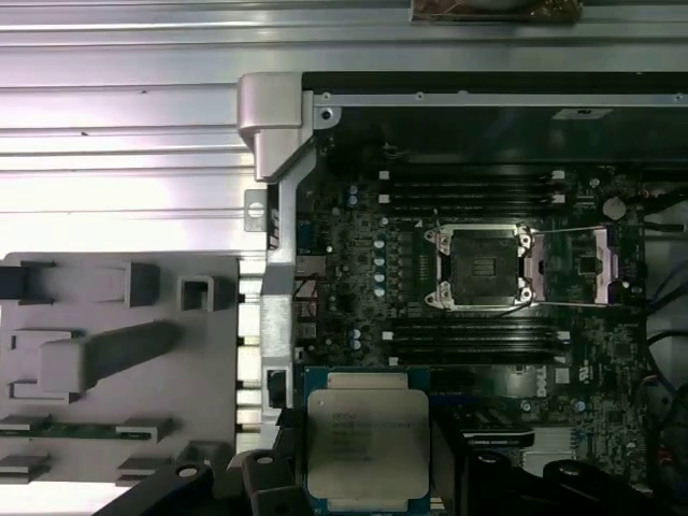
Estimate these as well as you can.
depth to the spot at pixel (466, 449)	116 millimeters
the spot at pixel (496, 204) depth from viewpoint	373 millimeters
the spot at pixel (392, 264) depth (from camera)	373 millimeters
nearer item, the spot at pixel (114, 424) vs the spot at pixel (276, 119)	the spot at pixel (276, 119)
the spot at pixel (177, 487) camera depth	93 millimeters
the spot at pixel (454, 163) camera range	375 millimeters
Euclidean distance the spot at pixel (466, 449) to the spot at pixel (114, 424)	373 millimeters
